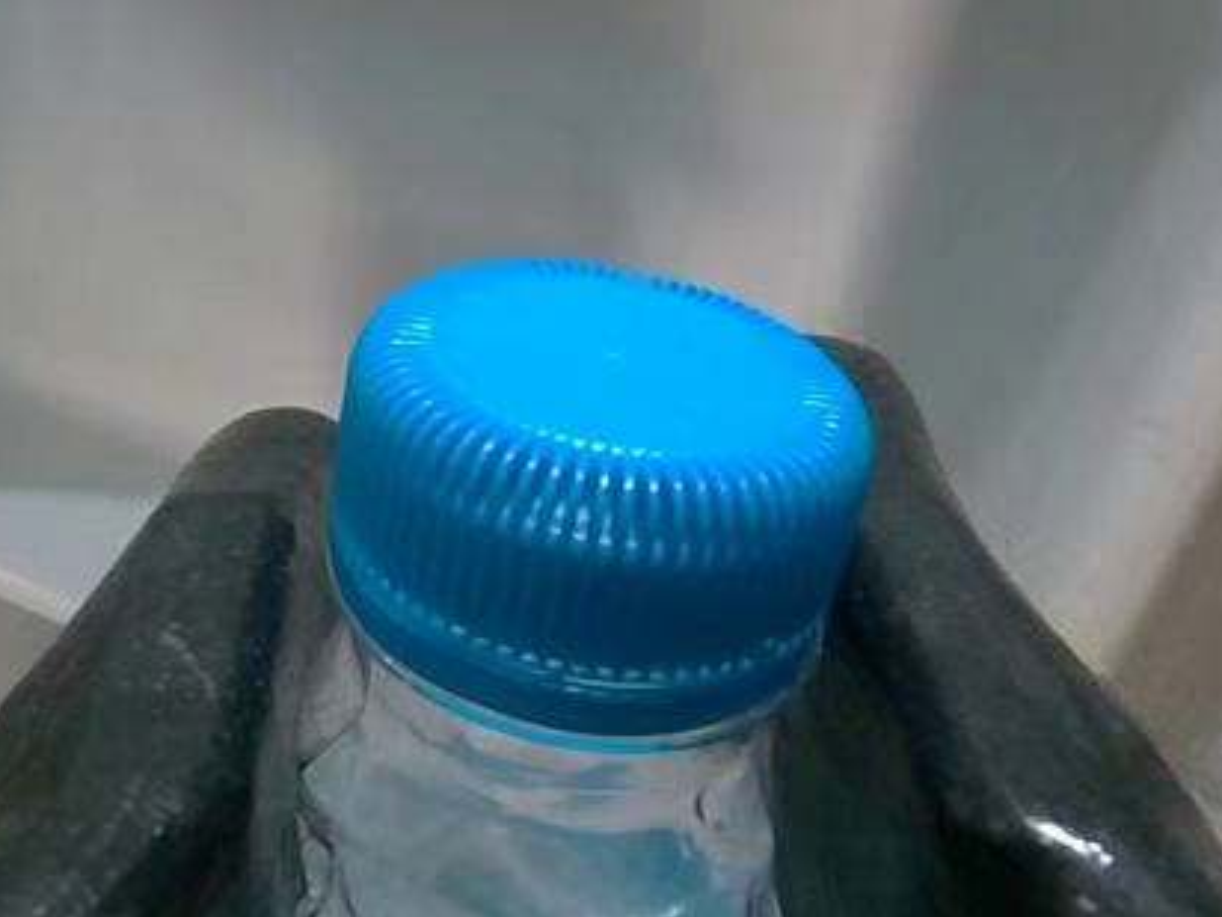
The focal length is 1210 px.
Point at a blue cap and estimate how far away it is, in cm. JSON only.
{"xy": [597, 491], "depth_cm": 6.0}
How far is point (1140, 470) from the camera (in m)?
0.164
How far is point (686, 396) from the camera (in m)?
0.067
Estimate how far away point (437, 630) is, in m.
0.064
